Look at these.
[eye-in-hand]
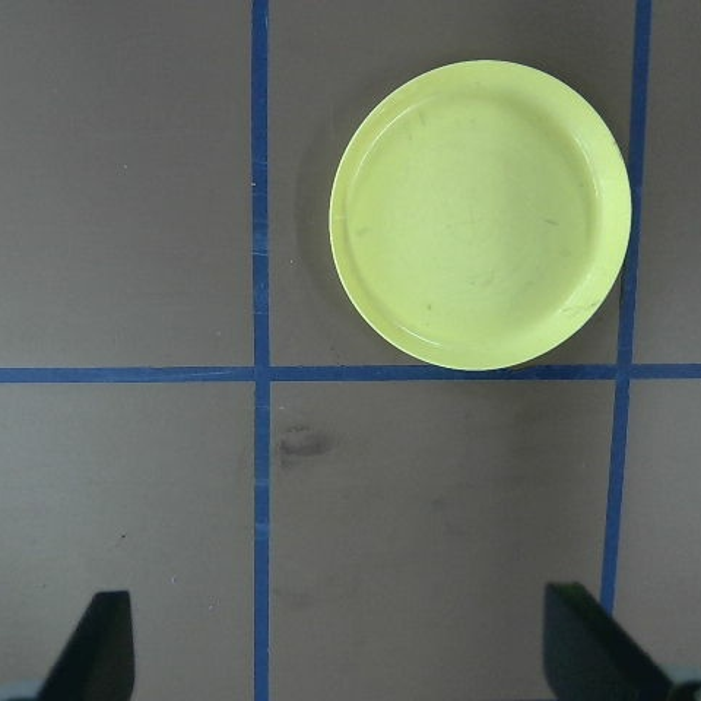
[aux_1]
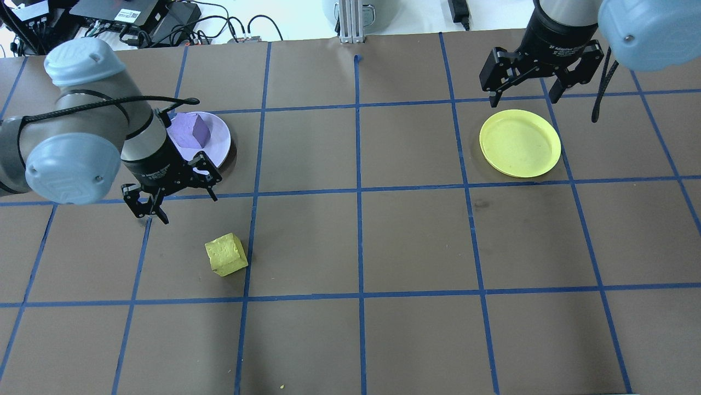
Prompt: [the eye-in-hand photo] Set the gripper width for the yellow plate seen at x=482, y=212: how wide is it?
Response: 0.19 meters

